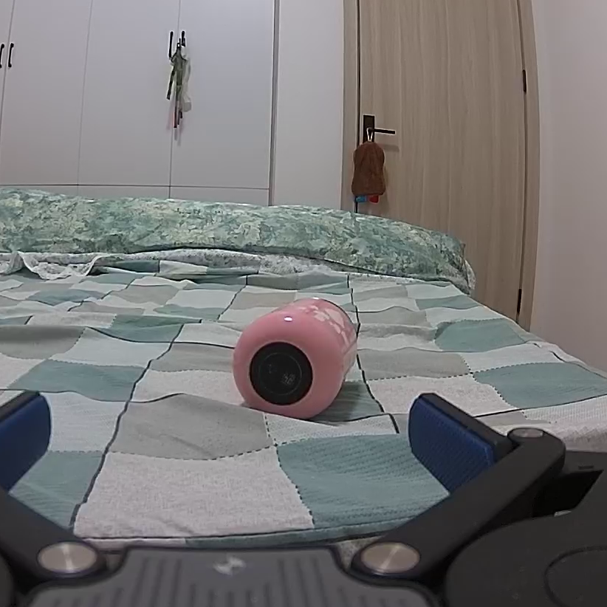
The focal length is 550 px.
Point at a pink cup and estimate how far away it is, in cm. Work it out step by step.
Pixel: (295, 359)
Opposite edges: (243, 330), (343, 380)
Size in the image = sqrt((343 - 243)**2 + (380 - 330)**2) = 112 px
True size ~ 8.0 cm
Depth = focal length * true size / size in the image = 550 * 8.0 / 112 = 39.3 cm
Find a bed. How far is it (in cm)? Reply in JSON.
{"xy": [489, 399], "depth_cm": 39.0}
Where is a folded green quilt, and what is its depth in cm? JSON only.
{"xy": [156, 221], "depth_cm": 122.9}
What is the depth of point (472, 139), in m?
2.28
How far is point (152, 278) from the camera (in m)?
1.06
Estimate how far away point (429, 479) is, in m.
0.25
